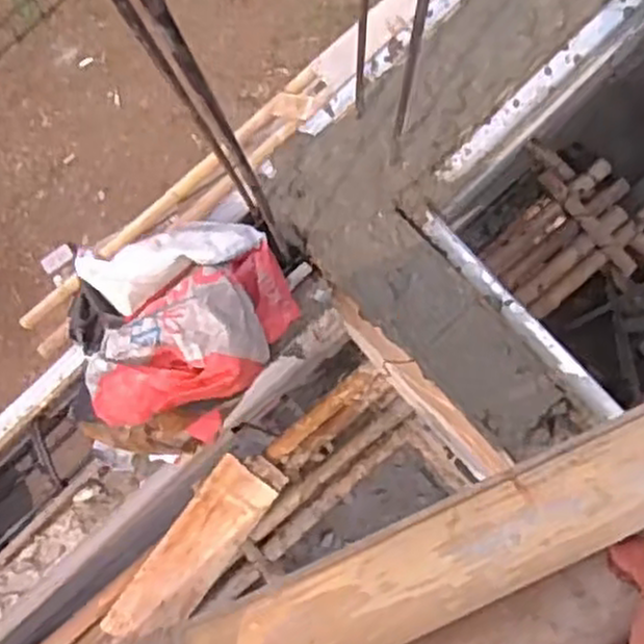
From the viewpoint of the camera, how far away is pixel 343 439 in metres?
2.523

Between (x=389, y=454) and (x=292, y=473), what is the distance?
0.305 m

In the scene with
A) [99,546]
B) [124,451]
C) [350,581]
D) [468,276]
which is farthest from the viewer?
[99,546]

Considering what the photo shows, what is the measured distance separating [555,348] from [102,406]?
0.515 metres

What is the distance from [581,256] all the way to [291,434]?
1036 mm

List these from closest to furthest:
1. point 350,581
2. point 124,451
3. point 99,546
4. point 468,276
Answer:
point 350,581 < point 124,451 < point 468,276 < point 99,546

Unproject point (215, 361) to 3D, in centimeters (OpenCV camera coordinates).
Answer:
(-10.2, 3.8, 77.7)

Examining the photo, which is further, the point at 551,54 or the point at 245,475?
the point at 245,475

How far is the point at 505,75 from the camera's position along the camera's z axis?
0.960 meters

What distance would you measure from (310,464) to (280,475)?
10.1 centimetres

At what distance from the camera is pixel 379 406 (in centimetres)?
248.0

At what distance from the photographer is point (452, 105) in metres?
0.950

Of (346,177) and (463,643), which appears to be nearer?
(463,643)

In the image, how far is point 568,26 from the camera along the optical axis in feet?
3.167

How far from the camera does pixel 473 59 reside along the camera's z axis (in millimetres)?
943

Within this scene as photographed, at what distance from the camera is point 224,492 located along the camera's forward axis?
2.448 m

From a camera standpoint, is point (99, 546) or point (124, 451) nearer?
point (124, 451)

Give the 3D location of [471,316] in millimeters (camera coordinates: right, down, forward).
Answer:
(172, -6, 936)

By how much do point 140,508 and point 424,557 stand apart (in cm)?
232.8

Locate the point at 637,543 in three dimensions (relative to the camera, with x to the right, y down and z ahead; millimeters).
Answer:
(164, 115, 422)

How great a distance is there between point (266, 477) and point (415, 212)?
5.371 ft

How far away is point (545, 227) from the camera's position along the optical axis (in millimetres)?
2506

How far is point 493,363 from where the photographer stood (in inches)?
36.77
